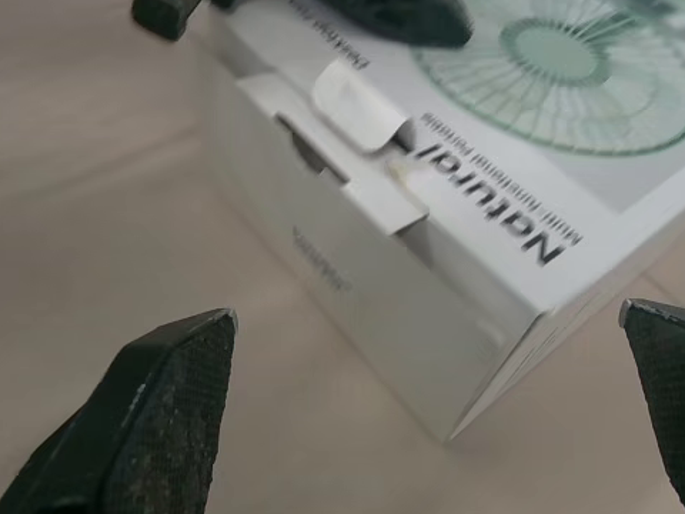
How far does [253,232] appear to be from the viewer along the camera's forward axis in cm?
24.6

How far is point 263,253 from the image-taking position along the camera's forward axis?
0.240m

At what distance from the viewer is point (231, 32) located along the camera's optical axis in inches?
7.41

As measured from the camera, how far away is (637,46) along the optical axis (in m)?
0.212

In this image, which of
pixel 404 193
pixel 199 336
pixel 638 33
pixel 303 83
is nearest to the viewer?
pixel 199 336

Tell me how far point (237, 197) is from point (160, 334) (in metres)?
0.168

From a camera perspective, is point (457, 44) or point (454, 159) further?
point (457, 44)

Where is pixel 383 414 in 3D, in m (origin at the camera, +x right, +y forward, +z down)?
(0.015, 0.200, 0.057)

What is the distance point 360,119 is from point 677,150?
10.5 cm

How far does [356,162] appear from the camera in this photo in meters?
0.163

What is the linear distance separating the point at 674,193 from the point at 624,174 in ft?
0.053

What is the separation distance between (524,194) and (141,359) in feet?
0.384

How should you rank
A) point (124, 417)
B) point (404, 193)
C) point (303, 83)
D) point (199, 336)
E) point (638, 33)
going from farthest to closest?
point (638, 33) > point (303, 83) > point (404, 193) > point (199, 336) > point (124, 417)

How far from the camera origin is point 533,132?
0.174 metres

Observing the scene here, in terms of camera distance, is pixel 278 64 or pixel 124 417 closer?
pixel 124 417

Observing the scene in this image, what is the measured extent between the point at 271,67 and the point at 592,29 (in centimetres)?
12.9

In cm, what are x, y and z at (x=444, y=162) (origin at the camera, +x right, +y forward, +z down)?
(2.9, 16.1, -2.7)

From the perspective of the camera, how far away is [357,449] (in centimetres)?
19.2

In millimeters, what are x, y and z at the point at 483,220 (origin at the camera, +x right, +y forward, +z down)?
(38, 148, -10)

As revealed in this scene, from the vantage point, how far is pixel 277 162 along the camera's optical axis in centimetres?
19.9

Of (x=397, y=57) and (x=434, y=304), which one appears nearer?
(x=434, y=304)

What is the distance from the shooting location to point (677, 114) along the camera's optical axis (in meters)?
0.189

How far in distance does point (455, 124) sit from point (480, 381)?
78mm
